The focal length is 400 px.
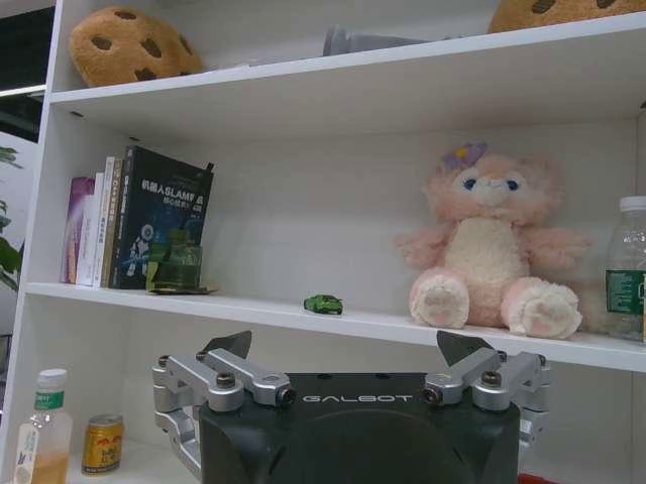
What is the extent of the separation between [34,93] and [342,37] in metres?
7.03

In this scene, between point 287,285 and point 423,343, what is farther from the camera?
point 287,285

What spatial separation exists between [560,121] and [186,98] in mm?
597

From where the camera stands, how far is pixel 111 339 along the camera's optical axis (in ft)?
2.79

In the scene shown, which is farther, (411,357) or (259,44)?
(259,44)

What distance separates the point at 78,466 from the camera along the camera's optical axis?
29.22 inches

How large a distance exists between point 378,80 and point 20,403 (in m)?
0.79

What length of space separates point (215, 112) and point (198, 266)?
27.7 centimetres

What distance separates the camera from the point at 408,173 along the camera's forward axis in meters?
0.70

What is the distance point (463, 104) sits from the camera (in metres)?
0.58

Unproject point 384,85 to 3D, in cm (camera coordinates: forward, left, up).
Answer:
(54.6, -8.4, 22.4)

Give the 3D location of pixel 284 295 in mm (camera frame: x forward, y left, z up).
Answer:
(766, 76, -94)

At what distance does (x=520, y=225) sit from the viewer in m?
0.55

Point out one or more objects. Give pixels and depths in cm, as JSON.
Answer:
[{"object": "green-capped bottle", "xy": [40, 429], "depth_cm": 61.6}, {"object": "green car", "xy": [324, 304], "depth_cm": 52.9}, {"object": "pink plush", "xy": [490, 242], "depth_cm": 52.3}]

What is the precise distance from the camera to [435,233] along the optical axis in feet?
1.86

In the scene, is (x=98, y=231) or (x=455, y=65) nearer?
(x=455, y=65)

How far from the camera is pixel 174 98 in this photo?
2.107 feet

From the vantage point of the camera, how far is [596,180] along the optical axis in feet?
1.97
